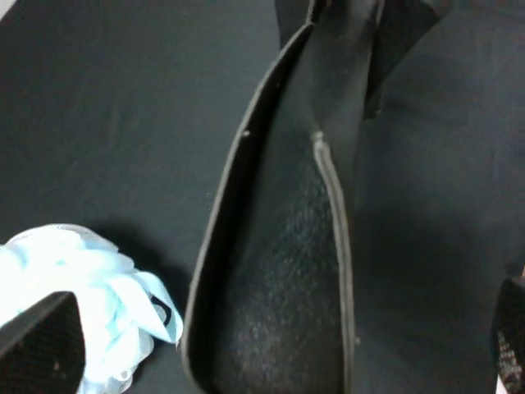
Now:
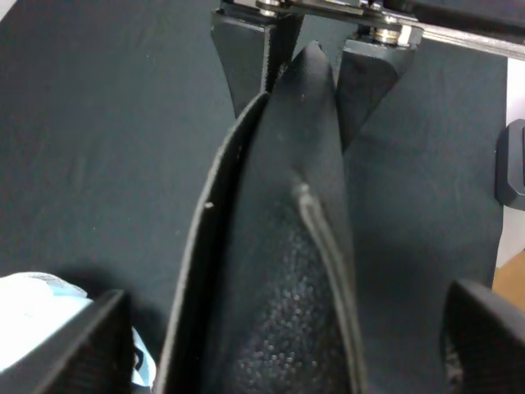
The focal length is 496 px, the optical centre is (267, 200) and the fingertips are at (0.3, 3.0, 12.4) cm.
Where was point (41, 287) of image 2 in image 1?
[73, 239]
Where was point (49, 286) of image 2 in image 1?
[81, 239]
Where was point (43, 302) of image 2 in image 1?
[74, 252]
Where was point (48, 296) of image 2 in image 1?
[80, 248]
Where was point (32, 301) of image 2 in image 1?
[65, 252]
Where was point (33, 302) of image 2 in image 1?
[65, 253]
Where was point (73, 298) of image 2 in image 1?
[105, 252]
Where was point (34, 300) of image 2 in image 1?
[67, 250]
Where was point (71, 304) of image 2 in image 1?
[103, 259]
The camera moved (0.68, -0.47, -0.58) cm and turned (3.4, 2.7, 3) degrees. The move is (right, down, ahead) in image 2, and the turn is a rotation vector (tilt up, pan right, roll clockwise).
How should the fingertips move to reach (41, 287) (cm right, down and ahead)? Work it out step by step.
Match in image 1: (73, 239)
Lens distortion: small
With the camera's turn undone = (73, 239) rotated by (-3.4, -2.7, -3) degrees = (47, 281)
Disparity in x = 47 − 41 = 6 px, too small to triangulate
Depth ≈ 33.6 cm
Right of the camera ≈ -15.1 cm
Down from the camera ≈ 5.9 cm
From the fingertips = (right, down, depth) − fingertips = (-15.1, 5.9, 33.6) − (0.3, 3.0, 12.4) = (-15.4, 2.9, 21.2) cm
Would the fingertips close on that exact spot? no
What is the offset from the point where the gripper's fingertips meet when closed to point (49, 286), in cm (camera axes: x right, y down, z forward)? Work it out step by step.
Match in image 1: (81, 239)
Lens distortion: small
With the camera's turn undone = (81, 239) rotated by (-3.4, -2.7, -3) degrees = (56, 280)
Disparity in x = 56 − 49 = 7 px, too small to triangulate
Depth ≈ 34.1 cm
Right of the camera ≈ -14.8 cm
Down from the camera ≈ 5.8 cm
From the fingertips = (right, down, depth) − fingertips = (-14.8, 5.8, 34.1) − (0.3, 3.0, 12.4) = (-15.1, 2.8, 21.7) cm
Would the fingertips close on that exact spot? no
